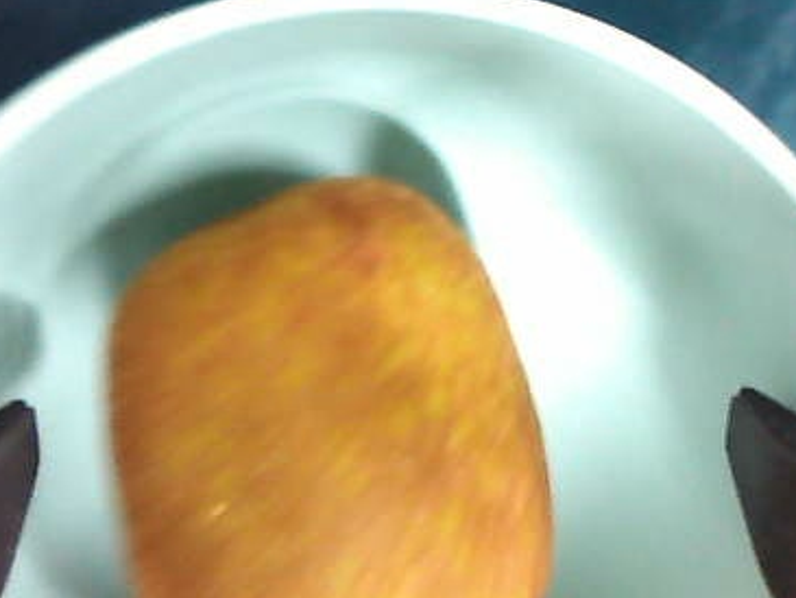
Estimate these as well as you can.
[request] teleop check: sideways distance from claw to the orange-yellow fruit seen at column 330, row 455? I need it in inches.
[reply] left: 0.3 inches
[request] What distance is the orange-yellow fruit seen at column 330, row 455 from the camera at? I need it in inches.
[reply] approx. 4.5 inches
